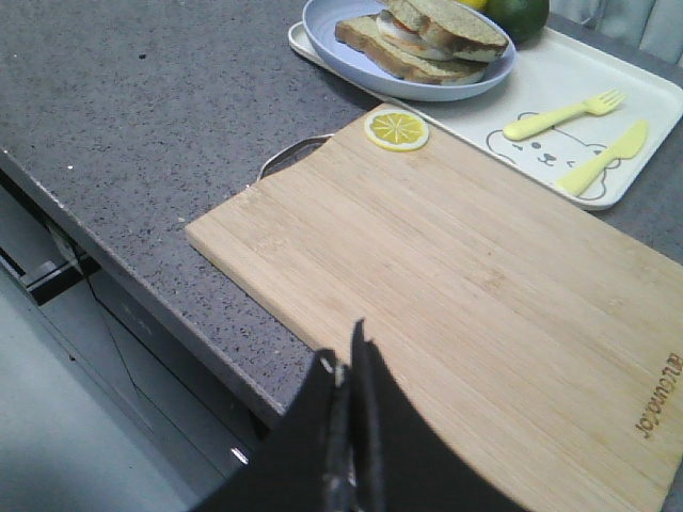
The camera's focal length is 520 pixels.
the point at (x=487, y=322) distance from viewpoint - 13.6 inches
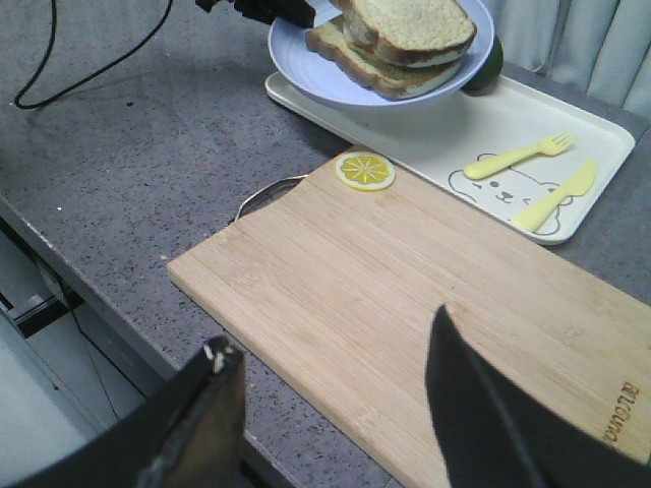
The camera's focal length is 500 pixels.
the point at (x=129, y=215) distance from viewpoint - 17.0 inches
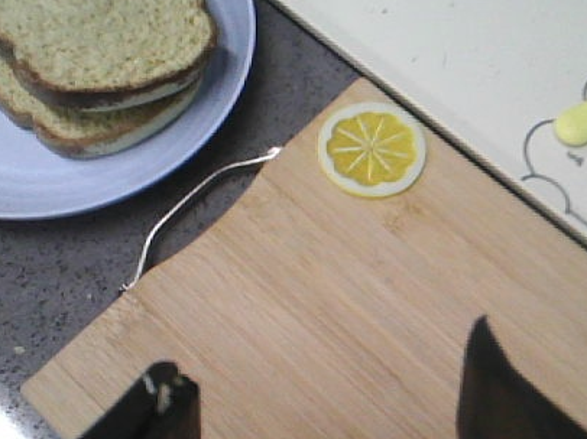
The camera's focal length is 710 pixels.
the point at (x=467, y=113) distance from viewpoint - 16.1 inches
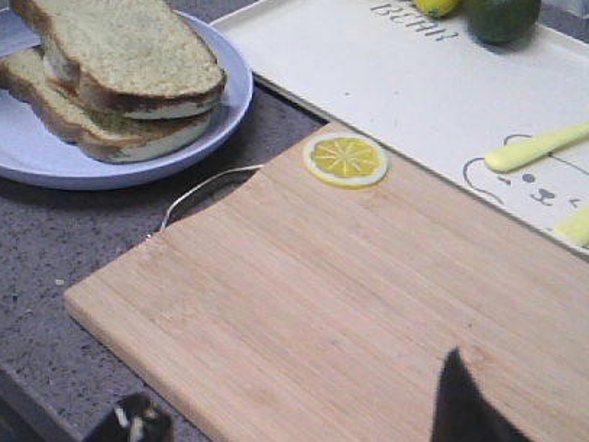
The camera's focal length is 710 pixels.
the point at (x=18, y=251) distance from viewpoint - 16.4 inches
